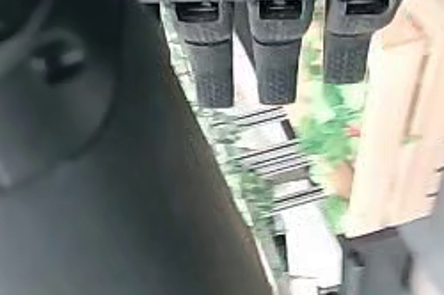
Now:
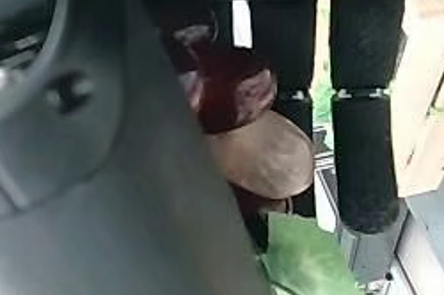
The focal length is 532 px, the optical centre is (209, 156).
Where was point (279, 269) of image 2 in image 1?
out of view
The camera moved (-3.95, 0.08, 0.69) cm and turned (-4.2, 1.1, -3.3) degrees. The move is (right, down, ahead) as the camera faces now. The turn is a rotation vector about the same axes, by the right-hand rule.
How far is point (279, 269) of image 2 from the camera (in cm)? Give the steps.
In image 1: out of view, so can't triangulate
Estimated depth: about 10.6 cm
